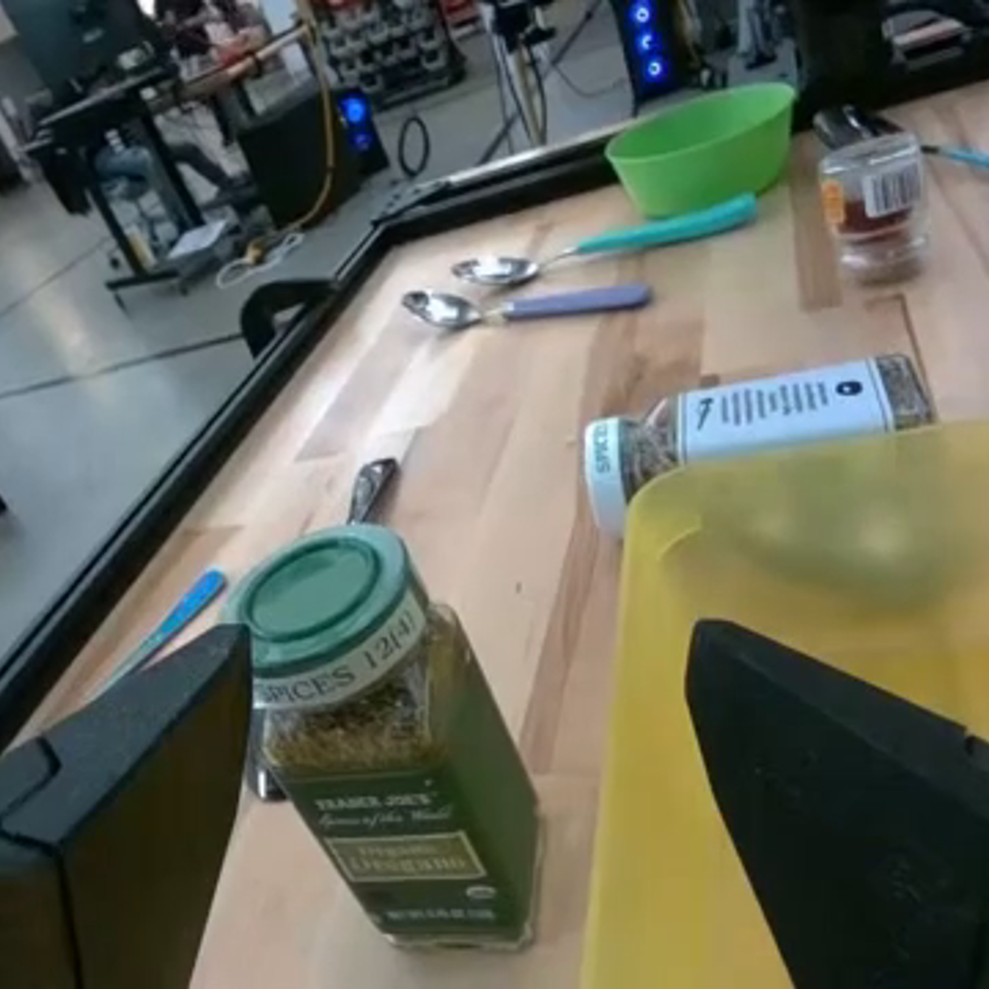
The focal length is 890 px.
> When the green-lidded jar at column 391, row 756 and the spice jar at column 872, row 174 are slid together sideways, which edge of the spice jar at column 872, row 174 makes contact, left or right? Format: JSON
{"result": "left"}
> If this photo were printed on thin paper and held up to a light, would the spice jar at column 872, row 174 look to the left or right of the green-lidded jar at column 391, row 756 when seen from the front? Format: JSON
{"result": "right"}
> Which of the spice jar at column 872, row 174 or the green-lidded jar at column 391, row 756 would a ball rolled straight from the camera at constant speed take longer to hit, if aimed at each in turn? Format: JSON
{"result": "the spice jar"}
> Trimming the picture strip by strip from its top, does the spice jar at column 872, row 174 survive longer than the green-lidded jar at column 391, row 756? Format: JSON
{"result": "no"}
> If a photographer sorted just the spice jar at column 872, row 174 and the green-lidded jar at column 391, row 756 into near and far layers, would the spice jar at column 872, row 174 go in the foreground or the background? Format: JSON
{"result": "the background"}
